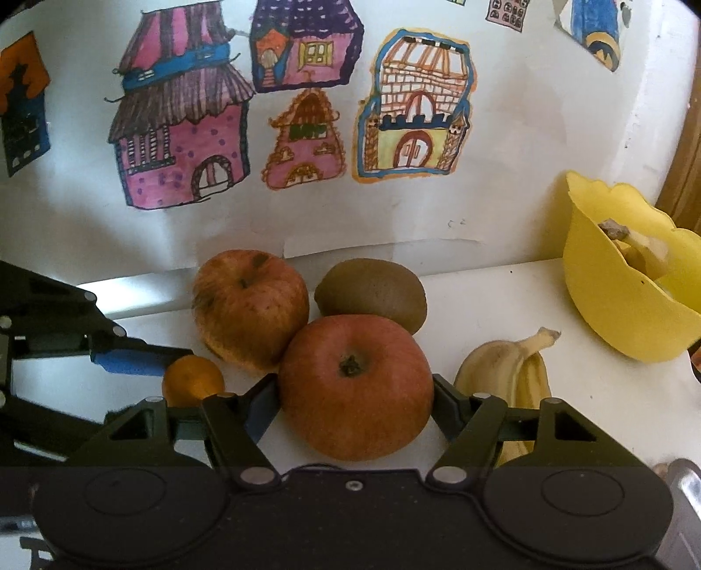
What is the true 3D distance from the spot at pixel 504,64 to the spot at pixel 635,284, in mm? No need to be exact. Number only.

180

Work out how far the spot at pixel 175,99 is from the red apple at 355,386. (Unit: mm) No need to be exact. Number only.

159

